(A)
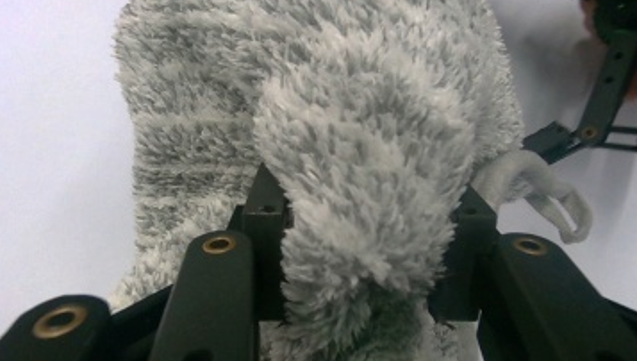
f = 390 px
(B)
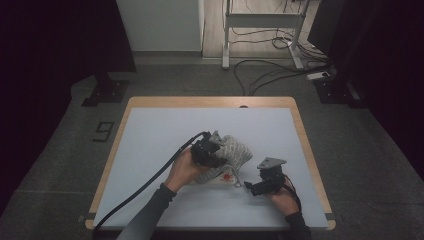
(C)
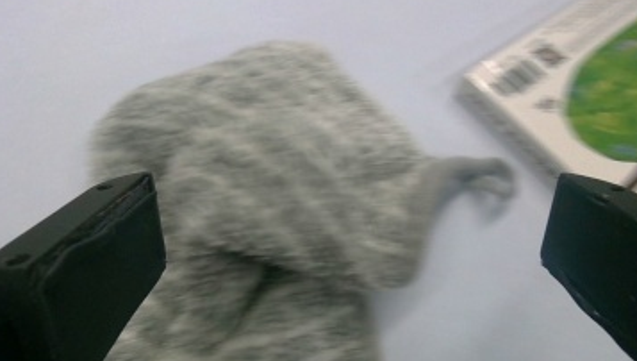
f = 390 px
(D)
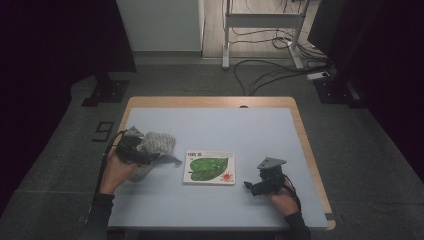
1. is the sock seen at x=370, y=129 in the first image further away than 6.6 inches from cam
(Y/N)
N
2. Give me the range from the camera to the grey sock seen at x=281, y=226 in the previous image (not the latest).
6.1 inches
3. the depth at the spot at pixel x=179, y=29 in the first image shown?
3.9 inches
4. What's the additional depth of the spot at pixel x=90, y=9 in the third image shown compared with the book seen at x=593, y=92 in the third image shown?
1.3 inches
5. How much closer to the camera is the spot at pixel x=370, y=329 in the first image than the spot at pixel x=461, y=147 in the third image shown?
4.7 inches
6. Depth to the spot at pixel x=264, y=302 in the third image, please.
6.3 inches
